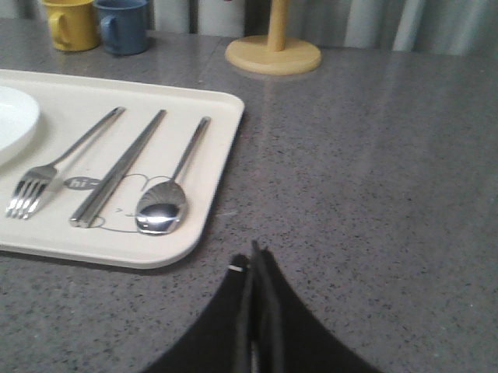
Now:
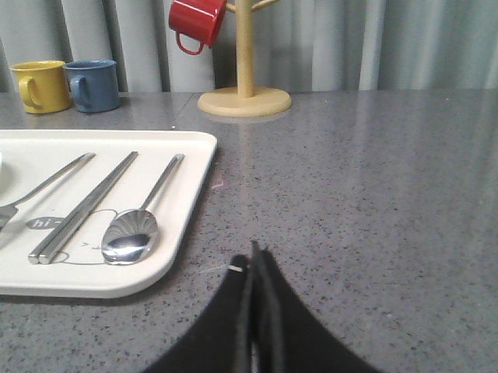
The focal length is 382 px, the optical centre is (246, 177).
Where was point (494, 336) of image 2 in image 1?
[479, 338]
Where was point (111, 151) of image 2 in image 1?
[140, 106]
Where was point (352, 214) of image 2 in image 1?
[367, 201]
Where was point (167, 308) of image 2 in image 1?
[193, 281]
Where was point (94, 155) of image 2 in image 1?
[124, 109]
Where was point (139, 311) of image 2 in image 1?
[169, 282]
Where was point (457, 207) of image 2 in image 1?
[470, 203]
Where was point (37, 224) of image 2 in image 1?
[74, 184]
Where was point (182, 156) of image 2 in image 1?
[209, 120]
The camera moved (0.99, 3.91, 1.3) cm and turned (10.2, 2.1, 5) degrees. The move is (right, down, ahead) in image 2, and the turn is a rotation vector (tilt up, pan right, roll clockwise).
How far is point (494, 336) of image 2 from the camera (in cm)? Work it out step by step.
Same point in image 1: (479, 338)
Lens distortion: small
Without the rotation = (479, 338) rotated by (-10.2, -2.1, -5) degrees = (497, 398)
Shift in y = 398 - 336 = 62 px
Pixels from centre = 398 - 177 = 221 px
Depth = (focal length * move down - pixels from centre * move ahead) / shift = (382 * 3.91 - 221 * 1.3) / 62 = (1493.62 - 287.3) / 62 = 1206.32 / 62 = 19.5 cm
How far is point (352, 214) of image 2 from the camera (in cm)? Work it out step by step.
Same point in image 1: (367, 201)
Lens distortion: small
Without the rotation = (367, 201) rotated by (-10.2, -2.1, -5) degrees = (359, 260)
Shift in y = 260 - 214 = 46 px
Pixels from centre = 260 - 177 = 83 px
Depth = (focal length * move down - pixels from centre * move ahead) / shift = (382 * 3.91 - 83 * 1.3) / 46 = (1493.62 - 107.9) / 46 = 1385.72 / 46 = 30.1 cm
